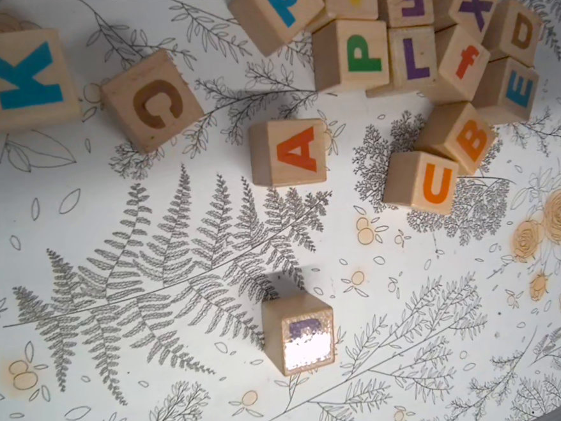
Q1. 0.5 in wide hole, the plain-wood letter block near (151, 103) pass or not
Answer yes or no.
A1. No

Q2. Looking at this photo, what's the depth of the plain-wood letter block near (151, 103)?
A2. 0.175 m

